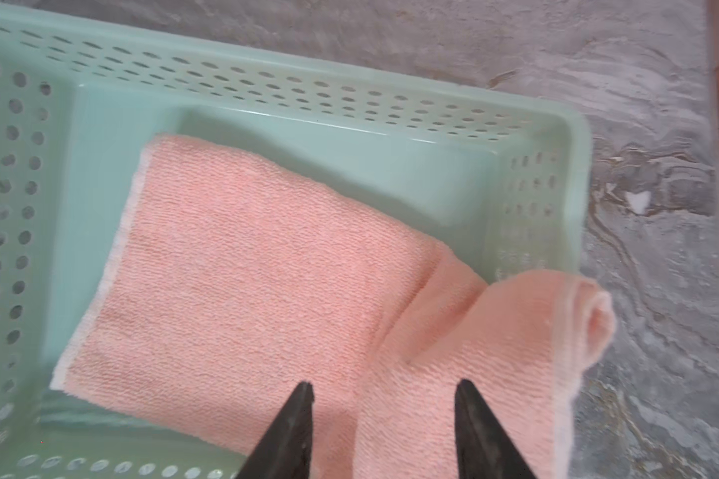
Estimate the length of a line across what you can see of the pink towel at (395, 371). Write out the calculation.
True span ≈ 27.8 cm
Opposite edges: (107, 263), (570, 437)
Apparent span = √((570 - 107)² + (437 - 263)²) = 495 px
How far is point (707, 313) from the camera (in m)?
0.279
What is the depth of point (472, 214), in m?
0.261
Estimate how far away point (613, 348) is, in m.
0.271
